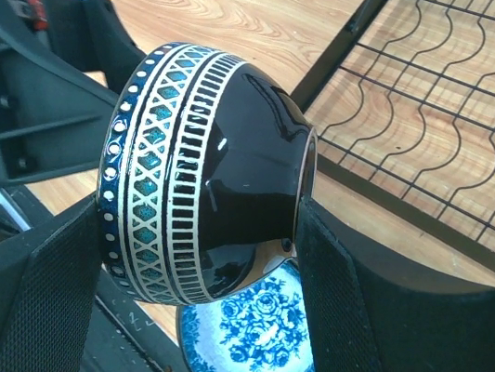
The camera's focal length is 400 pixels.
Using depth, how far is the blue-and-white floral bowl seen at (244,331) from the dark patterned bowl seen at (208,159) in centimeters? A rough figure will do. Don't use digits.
Twenty-nine centimetres.
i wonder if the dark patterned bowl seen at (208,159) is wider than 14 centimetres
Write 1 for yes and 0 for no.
0
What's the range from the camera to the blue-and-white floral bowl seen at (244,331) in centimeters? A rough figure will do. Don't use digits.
Thirty-five centimetres.
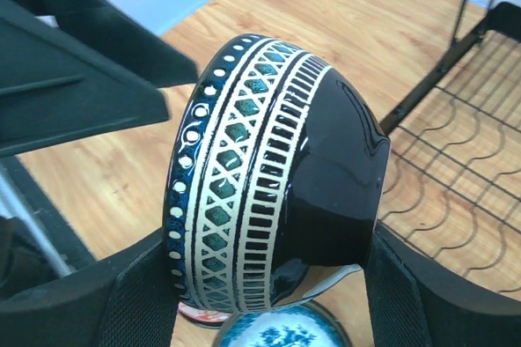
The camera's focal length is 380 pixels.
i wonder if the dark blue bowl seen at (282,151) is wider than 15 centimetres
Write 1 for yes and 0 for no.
0
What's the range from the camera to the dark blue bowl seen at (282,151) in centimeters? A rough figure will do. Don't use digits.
Eleven centimetres.
